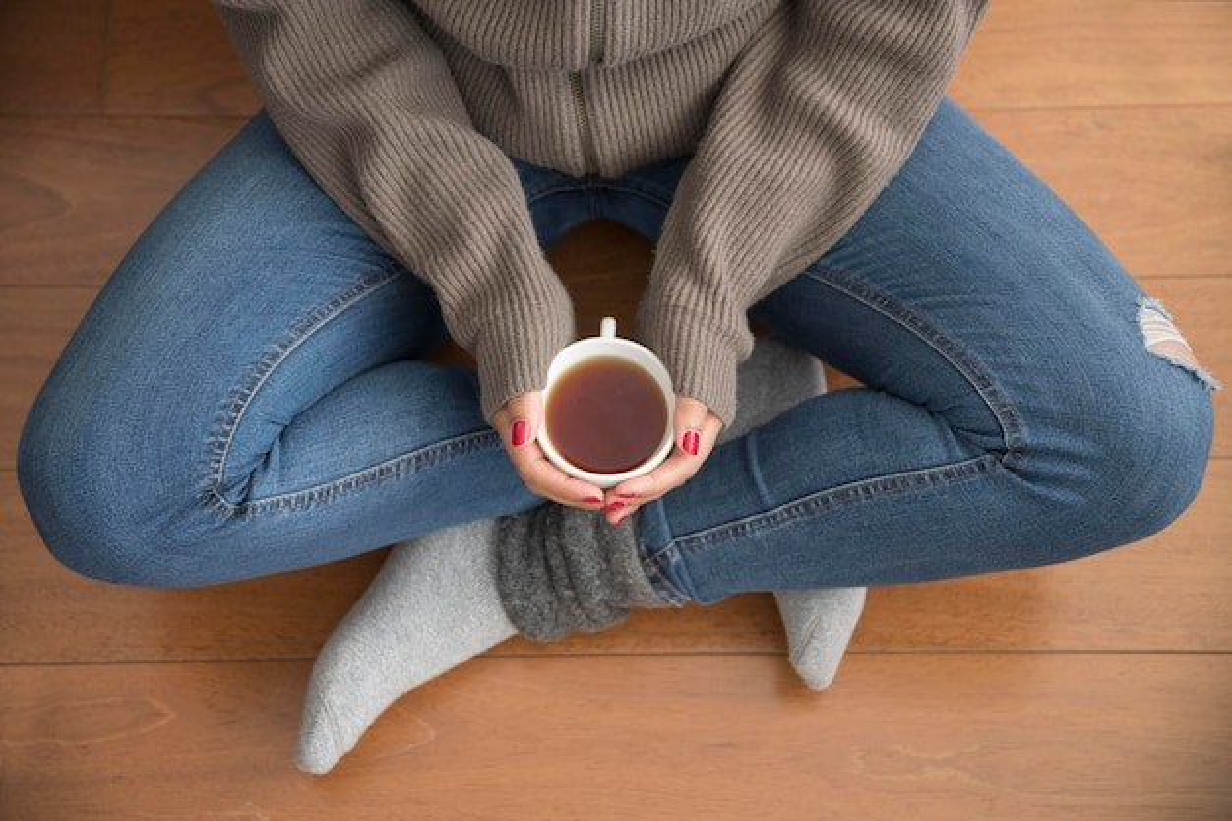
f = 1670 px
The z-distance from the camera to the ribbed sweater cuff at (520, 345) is 45.2 inches.
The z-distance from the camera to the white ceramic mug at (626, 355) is 44.1 inches.
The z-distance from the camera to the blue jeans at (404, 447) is 48.0 inches.
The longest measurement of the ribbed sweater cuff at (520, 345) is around 3.9 inches.
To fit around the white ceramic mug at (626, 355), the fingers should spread 3.4 inches.
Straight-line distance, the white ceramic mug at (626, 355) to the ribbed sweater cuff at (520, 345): 3.1 inches.
